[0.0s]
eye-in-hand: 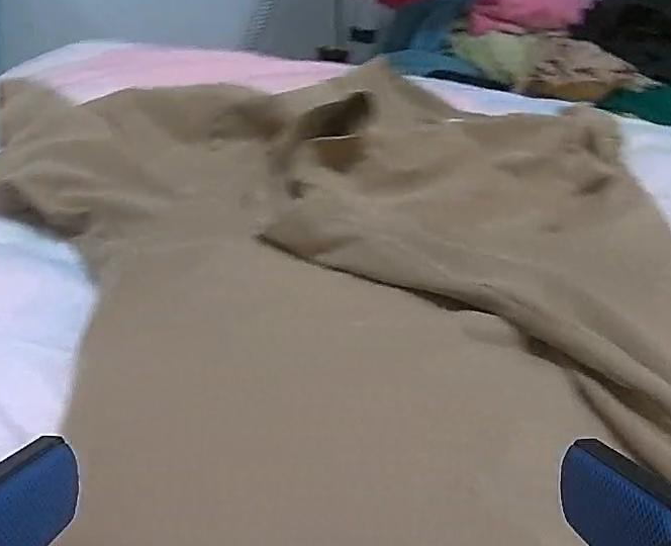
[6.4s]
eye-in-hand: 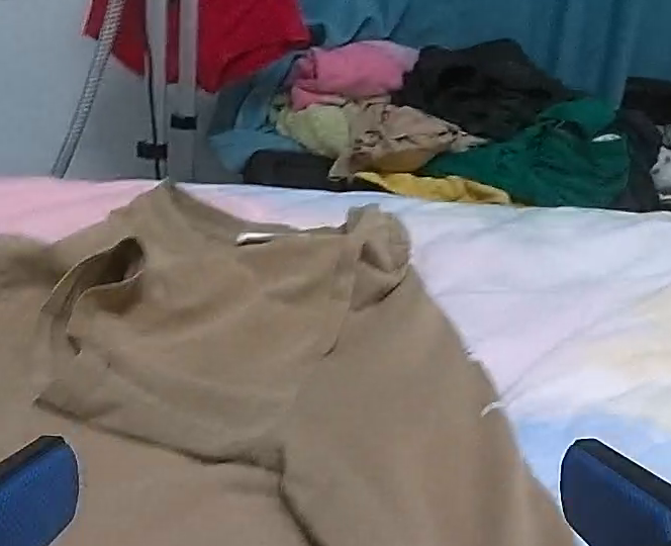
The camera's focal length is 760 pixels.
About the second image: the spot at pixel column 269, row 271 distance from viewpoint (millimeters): 494
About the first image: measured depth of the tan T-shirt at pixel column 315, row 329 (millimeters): 329
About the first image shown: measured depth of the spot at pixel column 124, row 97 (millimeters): 488
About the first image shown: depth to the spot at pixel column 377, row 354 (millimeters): 316
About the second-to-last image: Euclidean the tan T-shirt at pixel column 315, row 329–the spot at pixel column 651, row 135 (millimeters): 452
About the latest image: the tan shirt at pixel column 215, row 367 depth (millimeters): 411
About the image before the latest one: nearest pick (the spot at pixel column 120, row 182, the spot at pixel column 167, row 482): spot at pixel column 167, row 482
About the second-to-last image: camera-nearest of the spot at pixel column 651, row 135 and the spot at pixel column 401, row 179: spot at pixel column 401, row 179
